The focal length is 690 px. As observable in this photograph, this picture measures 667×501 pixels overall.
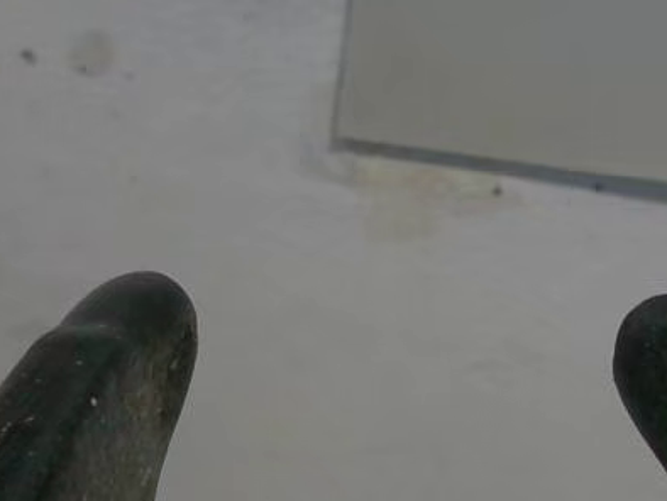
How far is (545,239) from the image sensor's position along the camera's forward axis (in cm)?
38.2

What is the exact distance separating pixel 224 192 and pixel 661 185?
24.3cm

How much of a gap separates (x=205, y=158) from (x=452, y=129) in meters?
0.142

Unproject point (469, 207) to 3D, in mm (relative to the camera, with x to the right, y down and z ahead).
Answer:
(77, -24, 383)

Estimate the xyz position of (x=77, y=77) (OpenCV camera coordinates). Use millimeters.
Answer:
(-145, -99, 397)

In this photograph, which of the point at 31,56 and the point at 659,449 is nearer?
the point at 659,449

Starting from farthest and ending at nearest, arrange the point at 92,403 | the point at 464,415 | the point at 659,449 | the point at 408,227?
the point at 464,415 > the point at 408,227 > the point at 659,449 > the point at 92,403

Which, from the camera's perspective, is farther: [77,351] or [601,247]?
[601,247]

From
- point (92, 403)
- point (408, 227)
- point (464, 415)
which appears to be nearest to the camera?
point (92, 403)

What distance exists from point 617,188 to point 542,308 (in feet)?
0.268

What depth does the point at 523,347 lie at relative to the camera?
1.344ft

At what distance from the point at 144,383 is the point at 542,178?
0.322m

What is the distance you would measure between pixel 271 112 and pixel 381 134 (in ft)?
0.205

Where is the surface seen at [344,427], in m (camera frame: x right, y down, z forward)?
(0.008, 0.117, 0.454)

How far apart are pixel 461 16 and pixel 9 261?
319 mm

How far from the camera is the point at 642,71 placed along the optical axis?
13.33 inches

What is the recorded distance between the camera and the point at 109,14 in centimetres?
38.1

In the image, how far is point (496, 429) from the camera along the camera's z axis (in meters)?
0.434

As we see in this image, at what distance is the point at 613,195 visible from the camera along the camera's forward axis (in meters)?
0.366

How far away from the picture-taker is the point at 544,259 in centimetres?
38.7

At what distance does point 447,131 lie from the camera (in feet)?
1.212

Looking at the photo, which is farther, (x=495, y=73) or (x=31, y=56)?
(x=31, y=56)

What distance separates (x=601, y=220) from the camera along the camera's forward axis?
0.372 meters
